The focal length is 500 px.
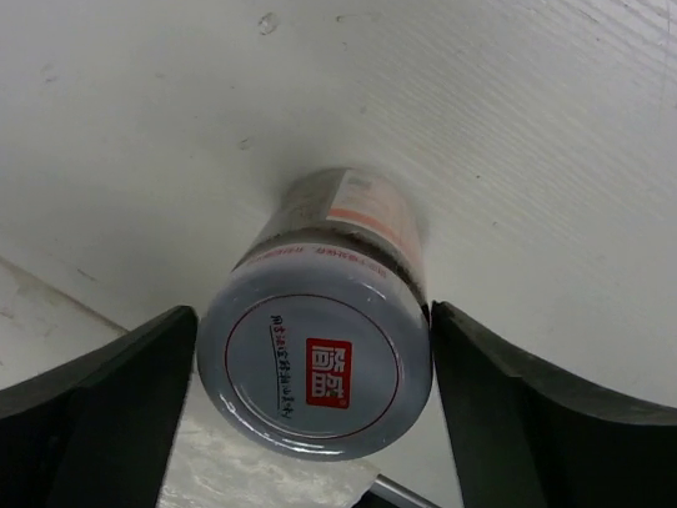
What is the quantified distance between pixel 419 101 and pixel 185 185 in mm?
104

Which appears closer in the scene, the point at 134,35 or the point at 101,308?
the point at 134,35

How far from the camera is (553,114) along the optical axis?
0.186 meters

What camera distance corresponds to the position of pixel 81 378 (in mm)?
89

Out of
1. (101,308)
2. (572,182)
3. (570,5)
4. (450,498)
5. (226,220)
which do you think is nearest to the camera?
(570,5)

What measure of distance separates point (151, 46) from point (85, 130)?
0.157 ft

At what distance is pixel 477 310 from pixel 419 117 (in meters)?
0.089

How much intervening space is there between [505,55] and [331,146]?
0.073 m

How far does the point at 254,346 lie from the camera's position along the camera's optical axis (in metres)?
0.120

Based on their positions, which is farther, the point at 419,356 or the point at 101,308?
the point at 101,308

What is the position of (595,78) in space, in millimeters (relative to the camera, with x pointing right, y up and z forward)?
(94, 64, 180)

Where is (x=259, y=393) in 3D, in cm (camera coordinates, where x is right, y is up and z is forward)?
(-2.1, -3.6, 12.7)

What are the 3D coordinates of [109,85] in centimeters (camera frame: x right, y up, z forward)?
(-9.4, 6.9, 19.9)

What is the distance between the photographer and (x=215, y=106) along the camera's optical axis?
7.79 inches

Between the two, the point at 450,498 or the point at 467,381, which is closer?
the point at 467,381

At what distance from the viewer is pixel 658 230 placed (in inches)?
7.82

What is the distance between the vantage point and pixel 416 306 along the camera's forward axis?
0.396ft

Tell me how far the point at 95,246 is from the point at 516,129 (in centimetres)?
19.2

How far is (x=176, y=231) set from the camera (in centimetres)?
22.2

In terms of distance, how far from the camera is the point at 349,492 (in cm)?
27.3

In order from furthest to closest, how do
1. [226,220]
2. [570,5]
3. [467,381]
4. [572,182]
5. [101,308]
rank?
[101,308], [226,220], [572,182], [570,5], [467,381]

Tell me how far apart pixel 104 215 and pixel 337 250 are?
0.491 feet

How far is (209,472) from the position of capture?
27.3 centimetres
